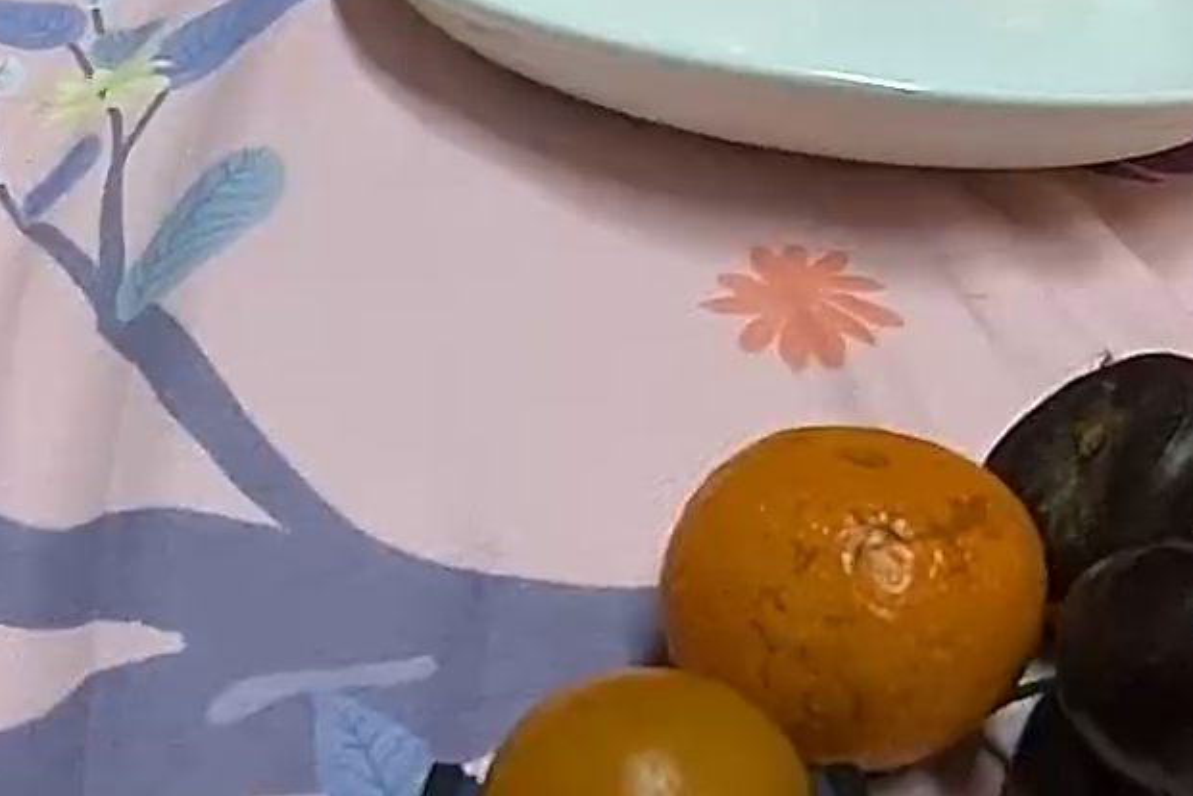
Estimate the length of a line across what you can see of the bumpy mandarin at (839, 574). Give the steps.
True size ~ 4.3 cm
Edge pixels: (705, 476), (1008, 697)
Size in pixels = sqrt((1008 - 705)**2 + (697 - 476)**2) = 375 px
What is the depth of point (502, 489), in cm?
17.2
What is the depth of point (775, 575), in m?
0.125
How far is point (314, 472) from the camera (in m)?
0.172
